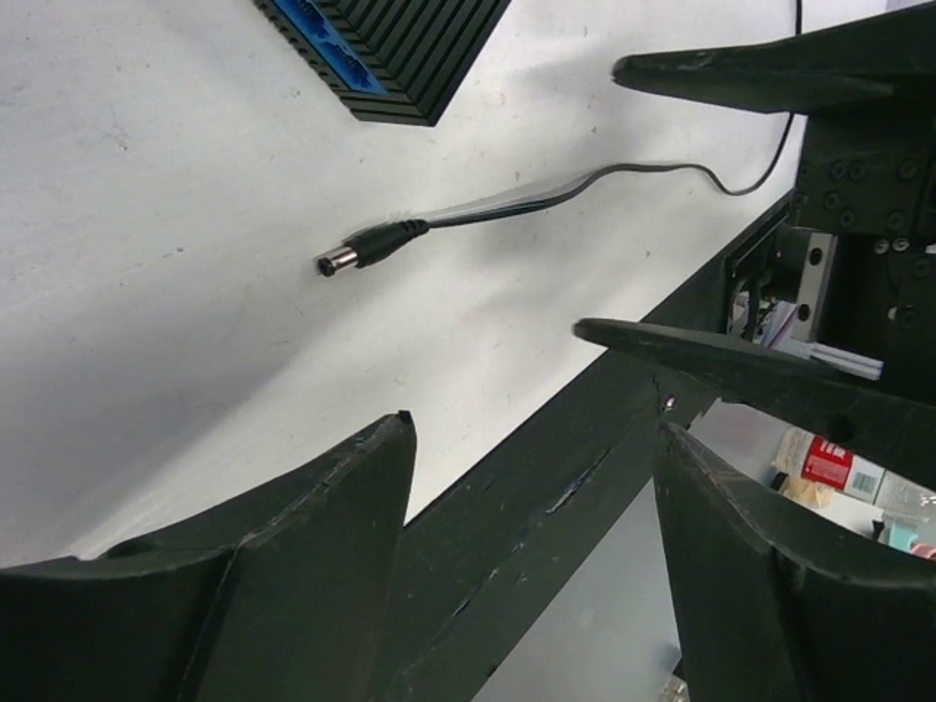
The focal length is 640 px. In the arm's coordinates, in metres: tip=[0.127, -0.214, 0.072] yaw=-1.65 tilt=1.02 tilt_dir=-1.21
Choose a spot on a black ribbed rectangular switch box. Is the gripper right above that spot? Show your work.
Black ribbed rectangular switch box: at (389, 50)
Going straight down, the gripper lands at: (345, 353)
Error right in the picture: about 0.005 m
Error up in the picture: about 0.080 m
Picture right, in the arm's axes = (cos(yaw), sin(yaw)) = (cos(-1.65), sin(-1.65)) = (-0.079, -0.997)
Picture up, in the arm's axes = (-sin(yaw), cos(yaw)) = (0.997, -0.079)
Move = error right * picture right + error up * picture up = 0.005 * (-0.079, -0.997) + 0.080 * (0.997, -0.079) = (0.079, -0.011) m
New position = tip + move = (0.127, -0.214) + (0.079, -0.011) = (0.206, -0.225) m
Length of the move = sqrt(0.079^2 + (-0.011)^2) = 0.080 m
Lined up (within 0.02 m)? 0.080 >= 0.02, so no
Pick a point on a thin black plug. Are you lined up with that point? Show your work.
Thin black plug: at (376, 242)
Going straight down, the gripper lands at: (345, 353)
Error right in the picture: about 0.013 m
Error up in the picture: about 0.030 m
Picture right, in the arm's axes = (cos(yaw), sin(yaw)) = (cos(-1.65), sin(-1.65)) = (-0.079, -0.997)
Picture up, in the arm's axes = (-sin(yaw), cos(yaw)) = (0.997, -0.079)
Move = error right * picture right + error up * picture up = 0.013 * (-0.079, -0.997) + 0.030 * (0.997, -0.079) = (0.029, -0.015) m
New position = tip + move = (0.127, -0.214) + (0.029, -0.015) = (0.156, -0.229) m
Length of the move = sqrt(0.029^2 + (-0.015)^2) = 0.033 m
Lined up (within 0.02 m)? 0.033 >= 0.02, so no
